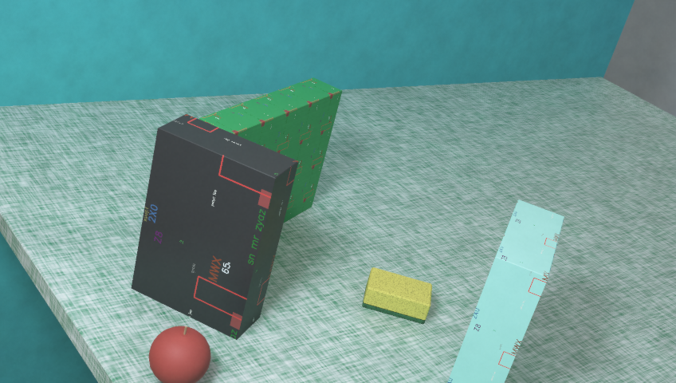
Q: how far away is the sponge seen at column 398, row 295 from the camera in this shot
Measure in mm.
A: 1220 millimetres
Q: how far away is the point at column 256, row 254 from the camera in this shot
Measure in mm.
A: 1048 millimetres
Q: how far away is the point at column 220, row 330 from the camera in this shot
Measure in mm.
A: 1109 millimetres
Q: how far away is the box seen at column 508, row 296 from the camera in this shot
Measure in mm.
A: 1000 millimetres
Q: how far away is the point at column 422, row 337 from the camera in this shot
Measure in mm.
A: 1205 millimetres
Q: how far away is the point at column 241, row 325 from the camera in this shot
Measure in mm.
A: 1098 millimetres
